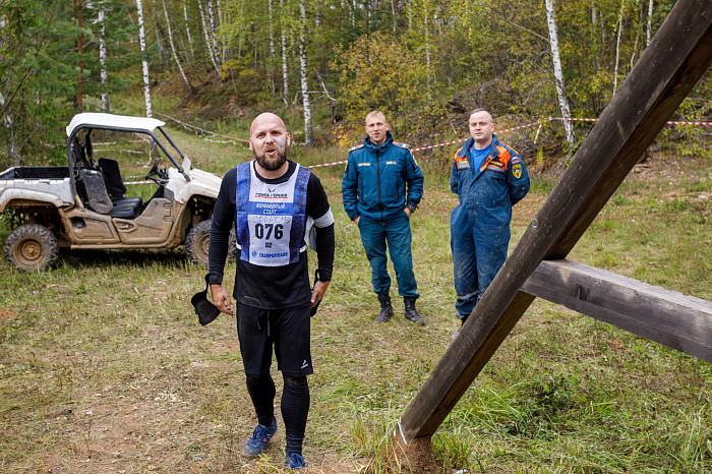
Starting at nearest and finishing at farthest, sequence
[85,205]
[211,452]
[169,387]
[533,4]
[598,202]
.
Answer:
[598,202], [211,452], [169,387], [85,205], [533,4]

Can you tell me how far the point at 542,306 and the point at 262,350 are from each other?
3872 millimetres

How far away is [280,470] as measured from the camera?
2988 millimetres

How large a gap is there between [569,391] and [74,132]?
6.55 m

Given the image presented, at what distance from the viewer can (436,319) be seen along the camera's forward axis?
5.96m

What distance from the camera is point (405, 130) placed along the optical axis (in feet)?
57.2

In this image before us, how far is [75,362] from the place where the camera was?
16.2 ft

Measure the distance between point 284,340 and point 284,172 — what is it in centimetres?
91

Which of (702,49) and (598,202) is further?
(598,202)

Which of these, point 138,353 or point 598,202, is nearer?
point 598,202

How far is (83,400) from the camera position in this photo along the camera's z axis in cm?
426

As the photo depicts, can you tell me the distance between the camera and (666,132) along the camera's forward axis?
12.9m

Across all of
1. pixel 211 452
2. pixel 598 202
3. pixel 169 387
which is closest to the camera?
pixel 598 202

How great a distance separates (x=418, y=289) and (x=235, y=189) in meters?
4.16

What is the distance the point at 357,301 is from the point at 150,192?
6911mm

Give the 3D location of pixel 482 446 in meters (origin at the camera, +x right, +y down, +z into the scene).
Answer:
(0.69, 1.14, 3.22)

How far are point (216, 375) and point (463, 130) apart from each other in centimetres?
1370

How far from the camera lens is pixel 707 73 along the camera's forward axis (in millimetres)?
13016

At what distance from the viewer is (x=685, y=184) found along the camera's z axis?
37.2 ft

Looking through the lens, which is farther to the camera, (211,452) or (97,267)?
(97,267)

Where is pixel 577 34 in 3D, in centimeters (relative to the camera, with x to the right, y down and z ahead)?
(539, -495, 1435)

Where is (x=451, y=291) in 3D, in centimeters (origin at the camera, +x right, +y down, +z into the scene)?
(111, 64, 687)

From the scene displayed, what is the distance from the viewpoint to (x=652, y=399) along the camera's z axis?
3.78 metres
